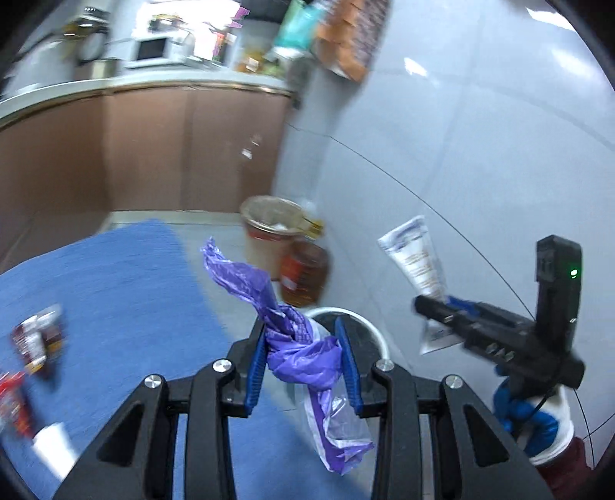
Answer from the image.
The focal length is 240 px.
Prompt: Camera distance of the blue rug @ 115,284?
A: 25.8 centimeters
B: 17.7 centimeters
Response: A

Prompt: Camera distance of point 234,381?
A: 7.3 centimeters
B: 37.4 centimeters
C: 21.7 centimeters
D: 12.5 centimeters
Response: A

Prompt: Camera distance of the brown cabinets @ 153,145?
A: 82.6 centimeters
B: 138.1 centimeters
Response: A

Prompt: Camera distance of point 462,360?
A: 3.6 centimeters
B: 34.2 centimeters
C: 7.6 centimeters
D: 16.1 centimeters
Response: B

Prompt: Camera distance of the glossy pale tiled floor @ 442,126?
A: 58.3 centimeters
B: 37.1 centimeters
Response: B

